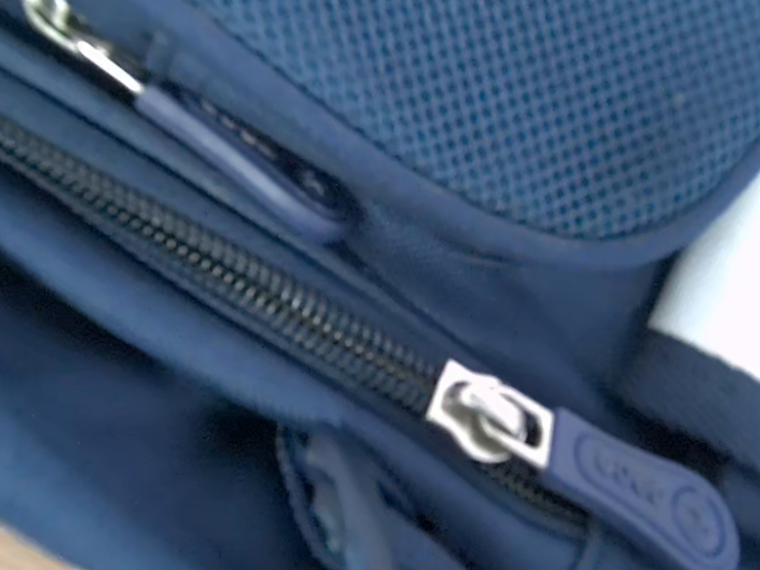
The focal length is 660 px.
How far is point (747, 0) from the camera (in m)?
0.101
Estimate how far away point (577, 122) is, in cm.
9.5
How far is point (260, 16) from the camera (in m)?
0.079
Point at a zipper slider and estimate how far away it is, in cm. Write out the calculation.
Location: (631, 486)
Edges: (436, 388), (739, 547)
Apparent size = √((739 − 436)² + (547 − 388)²) = 342 px
True size ≈ 5.1 cm
Distance = focal length × true size ÷ apparent size = 660 × 5.1 ÷ 342 = 9.8 cm
